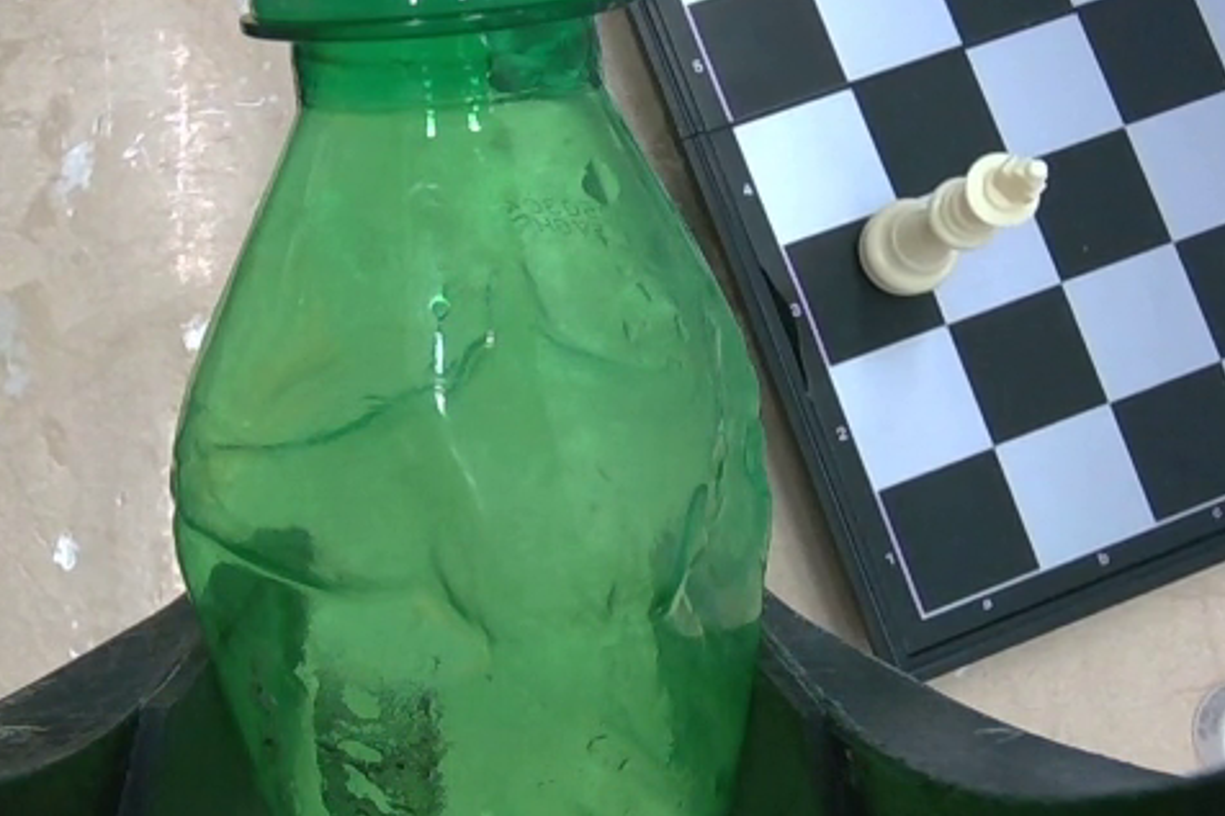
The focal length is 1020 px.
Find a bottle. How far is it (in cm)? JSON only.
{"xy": [479, 549], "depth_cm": 7.8}
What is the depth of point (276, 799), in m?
0.096
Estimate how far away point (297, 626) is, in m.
0.084
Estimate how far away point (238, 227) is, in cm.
28.7
